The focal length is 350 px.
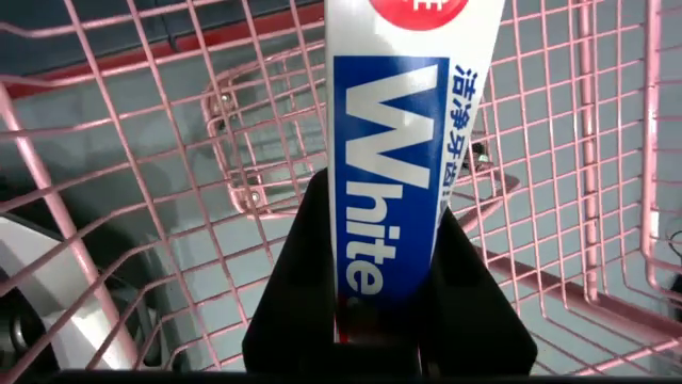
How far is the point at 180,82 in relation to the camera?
69.7 centimetres

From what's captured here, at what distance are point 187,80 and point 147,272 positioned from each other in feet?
1.341

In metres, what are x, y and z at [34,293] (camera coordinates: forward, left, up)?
(0.546, 0.480, -0.162)

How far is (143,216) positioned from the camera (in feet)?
2.481

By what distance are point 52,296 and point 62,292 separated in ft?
0.043

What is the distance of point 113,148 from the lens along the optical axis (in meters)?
0.700

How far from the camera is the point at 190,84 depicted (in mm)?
706

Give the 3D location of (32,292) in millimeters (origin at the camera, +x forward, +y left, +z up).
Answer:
(545, 482, -160)

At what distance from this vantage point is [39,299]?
55.0 cm

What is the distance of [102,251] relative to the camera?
2.428ft

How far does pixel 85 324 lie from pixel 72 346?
0.143 feet

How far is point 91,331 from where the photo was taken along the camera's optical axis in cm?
57.7

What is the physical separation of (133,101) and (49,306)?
1.285 ft

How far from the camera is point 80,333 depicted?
57.3cm

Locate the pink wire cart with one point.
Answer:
(160, 139)
